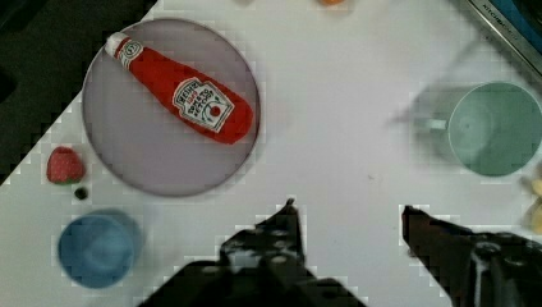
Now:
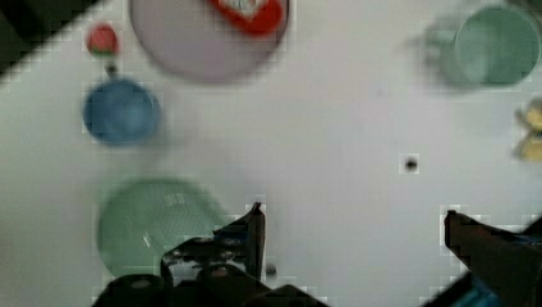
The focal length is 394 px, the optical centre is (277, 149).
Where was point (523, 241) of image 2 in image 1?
on the gripper
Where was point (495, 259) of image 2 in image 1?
on the gripper
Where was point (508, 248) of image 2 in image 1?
on the gripper
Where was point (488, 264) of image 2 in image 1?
on the gripper
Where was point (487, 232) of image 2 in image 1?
on the gripper
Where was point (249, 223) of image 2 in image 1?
on the gripper
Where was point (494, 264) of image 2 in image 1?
on the gripper
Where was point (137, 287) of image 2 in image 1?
on the gripper
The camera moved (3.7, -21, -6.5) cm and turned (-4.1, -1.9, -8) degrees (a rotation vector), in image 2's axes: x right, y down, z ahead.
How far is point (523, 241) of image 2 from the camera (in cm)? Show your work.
Match in image 1: it moves with the camera, so can't triangulate
Depth ≈ 12.8 cm
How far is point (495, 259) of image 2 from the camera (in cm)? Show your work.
Match in image 1: it moves with the camera, so can't triangulate
Depth ≈ 13.6 cm
